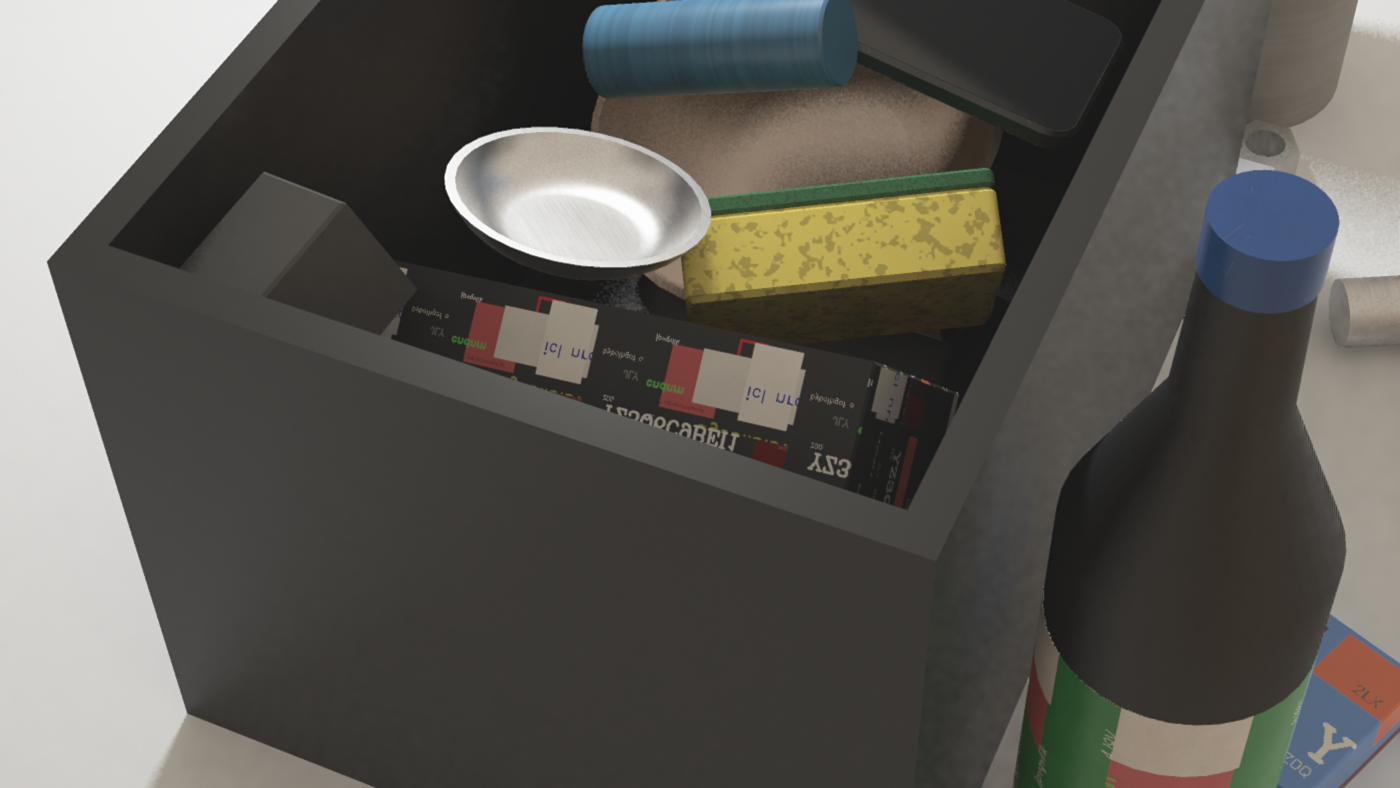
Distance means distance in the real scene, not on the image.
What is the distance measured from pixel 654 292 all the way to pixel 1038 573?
0.24 meters

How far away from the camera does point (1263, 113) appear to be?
1.00m

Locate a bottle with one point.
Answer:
[1198, 532]

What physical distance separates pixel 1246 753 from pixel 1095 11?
362 mm

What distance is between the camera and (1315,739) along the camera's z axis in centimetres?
76.9

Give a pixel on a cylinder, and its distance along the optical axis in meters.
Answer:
[719, 47], 0.786 meters

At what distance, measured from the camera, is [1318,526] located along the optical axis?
1.969 ft

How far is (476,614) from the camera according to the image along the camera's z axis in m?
0.69

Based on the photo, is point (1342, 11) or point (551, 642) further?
point (1342, 11)

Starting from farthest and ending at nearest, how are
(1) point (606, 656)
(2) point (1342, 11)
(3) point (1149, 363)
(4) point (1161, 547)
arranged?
(2) point (1342, 11)
(3) point (1149, 363)
(1) point (606, 656)
(4) point (1161, 547)

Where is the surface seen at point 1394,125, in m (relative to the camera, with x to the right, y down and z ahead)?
(0.295, -0.114, 1.006)

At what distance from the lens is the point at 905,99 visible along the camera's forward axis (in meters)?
0.89

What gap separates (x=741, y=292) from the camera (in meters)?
0.75

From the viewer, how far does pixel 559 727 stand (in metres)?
0.71

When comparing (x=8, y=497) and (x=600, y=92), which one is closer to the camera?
(x=600, y=92)

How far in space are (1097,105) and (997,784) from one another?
29.4 cm

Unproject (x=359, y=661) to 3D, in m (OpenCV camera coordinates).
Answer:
(-0.106, 0.083, 0.736)

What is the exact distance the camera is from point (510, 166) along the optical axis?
756 mm

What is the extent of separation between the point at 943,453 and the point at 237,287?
21.0 cm
